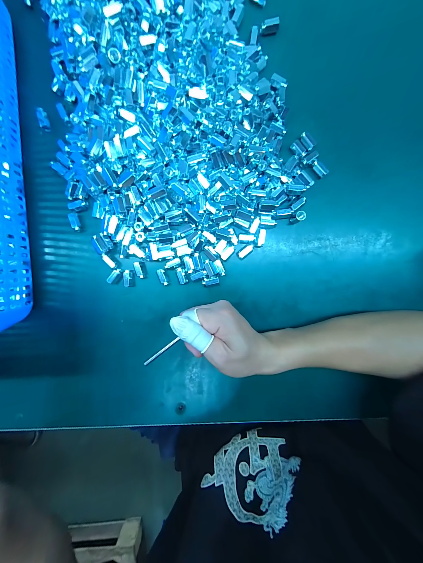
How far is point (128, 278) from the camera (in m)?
0.266
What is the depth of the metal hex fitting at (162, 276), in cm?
27.0
